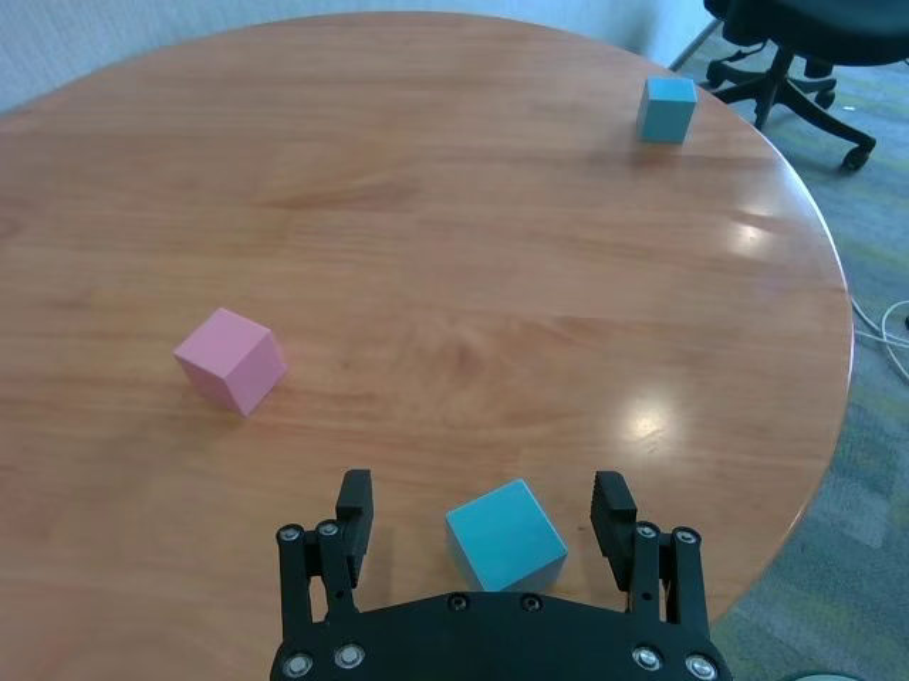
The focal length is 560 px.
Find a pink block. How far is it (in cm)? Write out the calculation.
Pixel: (230, 359)
Edges: (198, 324), (268, 394)
Apparent size = sqrt((268 - 198)^2 + (394 - 324)^2) = 99 px
Physical size ≈ 4.3 cm
Depth = focal length * physical size / apparent size = 560 * 4.3 / 99 = 24.3 cm
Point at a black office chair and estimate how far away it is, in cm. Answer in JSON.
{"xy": [796, 43], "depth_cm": 132.5}
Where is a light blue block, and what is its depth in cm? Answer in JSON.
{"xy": [504, 532], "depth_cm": 18.1}
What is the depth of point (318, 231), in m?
0.331
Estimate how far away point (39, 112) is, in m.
0.435
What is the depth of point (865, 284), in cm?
129.9
